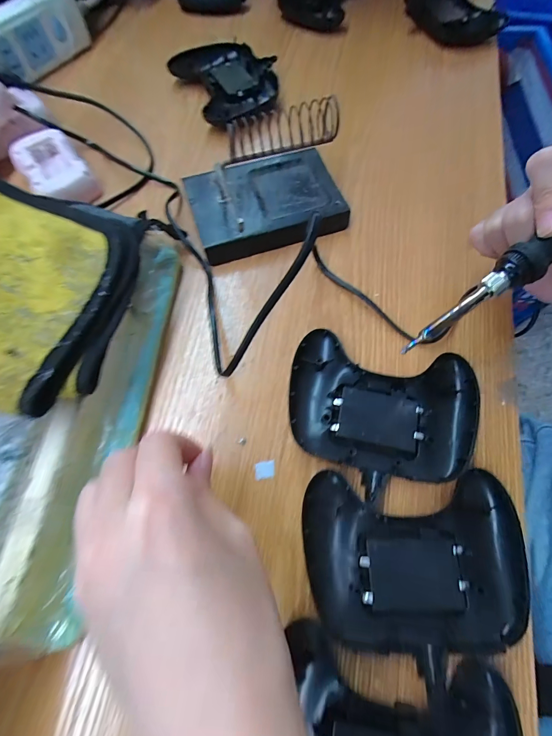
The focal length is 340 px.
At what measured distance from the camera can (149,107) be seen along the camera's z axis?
0.39 m

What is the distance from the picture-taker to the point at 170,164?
35.0cm

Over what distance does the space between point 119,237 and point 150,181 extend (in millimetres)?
133

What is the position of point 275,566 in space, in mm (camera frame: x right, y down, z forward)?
(0, 119, 203)

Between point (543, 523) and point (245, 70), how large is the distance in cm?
53.6

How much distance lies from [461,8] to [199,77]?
0.34 metres

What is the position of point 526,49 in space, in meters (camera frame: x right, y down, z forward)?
(0.773, -0.986, 1.045)

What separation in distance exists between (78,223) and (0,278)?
5.9cm

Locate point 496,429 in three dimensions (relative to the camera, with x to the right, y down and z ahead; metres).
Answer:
(0.154, 0.043, 0.236)

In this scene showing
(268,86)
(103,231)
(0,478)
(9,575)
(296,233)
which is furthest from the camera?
(268,86)

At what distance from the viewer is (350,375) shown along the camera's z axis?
9.34 inches

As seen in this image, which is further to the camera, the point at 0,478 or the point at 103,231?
the point at 103,231

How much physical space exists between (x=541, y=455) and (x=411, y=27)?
511 mm

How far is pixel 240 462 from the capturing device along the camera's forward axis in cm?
22.7

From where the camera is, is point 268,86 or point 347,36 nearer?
point 268,86

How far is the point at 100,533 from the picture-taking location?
0.11 metres

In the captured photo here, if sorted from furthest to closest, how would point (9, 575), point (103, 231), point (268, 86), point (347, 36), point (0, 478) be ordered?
point (347, 36) > point (268, 86) > point (103, 231) > point (0, 478) > point (9, 575)

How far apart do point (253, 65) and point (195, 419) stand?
0.39 m

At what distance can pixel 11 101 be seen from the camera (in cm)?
31.2

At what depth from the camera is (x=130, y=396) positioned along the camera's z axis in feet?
0.76

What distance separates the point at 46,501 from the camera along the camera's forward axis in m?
0.18

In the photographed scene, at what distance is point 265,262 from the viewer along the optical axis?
289 mm

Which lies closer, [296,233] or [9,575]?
[9,575]
